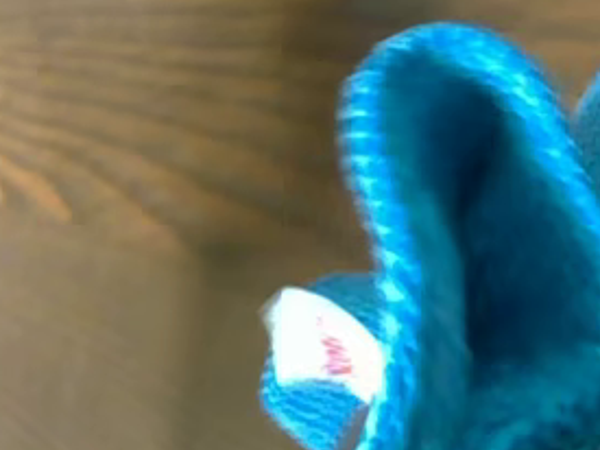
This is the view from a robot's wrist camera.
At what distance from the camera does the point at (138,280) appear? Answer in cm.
The point at (138,280) is at a depth of 24 cm.
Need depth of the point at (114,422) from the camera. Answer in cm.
The distance from the camera to the point at (114,422) is 23 cm.
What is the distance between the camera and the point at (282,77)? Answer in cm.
The distance between the lens and the point at (282,77) is 22 cm.
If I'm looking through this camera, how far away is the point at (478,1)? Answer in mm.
In this image, the depth of the point at (478,1) is roughly 170 mm.
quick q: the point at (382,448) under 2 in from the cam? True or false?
false
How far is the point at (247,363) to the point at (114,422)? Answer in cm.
A string stretched from the point at (247,363) to the point at (114,422) would measure 6 cm.
